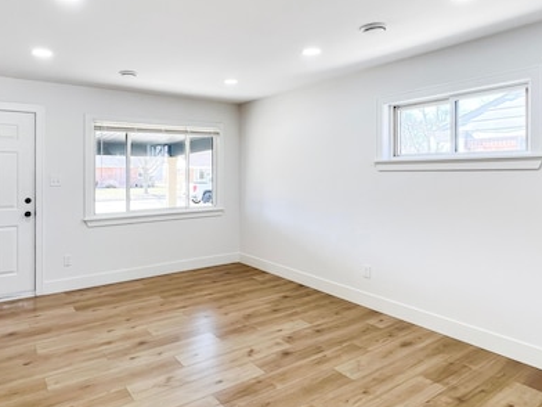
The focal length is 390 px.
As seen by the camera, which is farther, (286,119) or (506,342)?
(286,119)

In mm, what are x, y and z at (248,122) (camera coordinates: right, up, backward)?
(-350, 1129, -5539)

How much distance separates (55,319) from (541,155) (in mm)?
4026

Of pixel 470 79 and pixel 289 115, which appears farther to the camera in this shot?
pixel 289 115

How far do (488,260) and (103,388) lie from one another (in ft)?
9.52

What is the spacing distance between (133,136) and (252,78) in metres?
1.68

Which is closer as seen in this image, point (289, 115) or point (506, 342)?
point (506, 342)

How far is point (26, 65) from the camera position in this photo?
11.2 ft

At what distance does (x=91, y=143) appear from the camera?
4.32 metres

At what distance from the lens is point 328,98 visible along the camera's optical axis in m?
4.37

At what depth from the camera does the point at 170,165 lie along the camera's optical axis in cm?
517

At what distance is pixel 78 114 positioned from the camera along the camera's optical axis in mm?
4226

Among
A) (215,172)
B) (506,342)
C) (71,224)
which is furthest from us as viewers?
(215,172)

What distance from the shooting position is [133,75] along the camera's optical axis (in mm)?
3883

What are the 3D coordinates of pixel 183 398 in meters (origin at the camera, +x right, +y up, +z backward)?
(-0.53, -1.17, -2.29)

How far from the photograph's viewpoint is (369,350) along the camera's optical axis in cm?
306

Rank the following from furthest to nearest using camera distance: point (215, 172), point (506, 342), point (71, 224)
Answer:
1. point (215, 172)
2. point (71, 224)
3. point (506, 342)

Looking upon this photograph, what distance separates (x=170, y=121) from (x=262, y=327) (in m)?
2.90

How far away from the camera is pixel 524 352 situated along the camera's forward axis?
9.83 feet

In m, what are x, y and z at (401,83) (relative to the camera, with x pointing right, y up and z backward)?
(1.14, 1.06, -3.70)

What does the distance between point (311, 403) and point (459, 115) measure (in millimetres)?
2539

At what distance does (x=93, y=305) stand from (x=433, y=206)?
3.31 m

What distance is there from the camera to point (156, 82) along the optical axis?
419 centimetres
